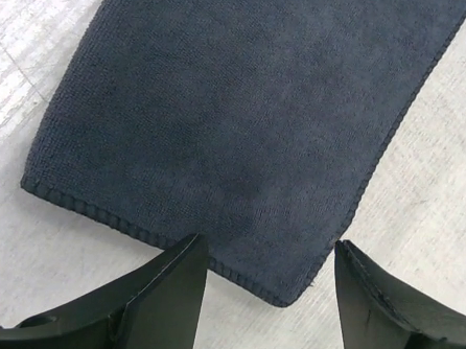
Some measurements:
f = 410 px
- I need the distance from the fingertips to the navy towel located at x=241, y=80.
Options: 1.4 in | 3.0 in | 6.5 in
- 3.0 in
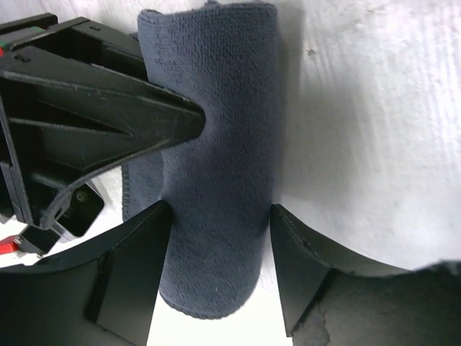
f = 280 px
- I need the distance from the fingertips to the navy towel located at x=213, y=53.
Options: 3.0 in | 1.9 in
- 3.0 in
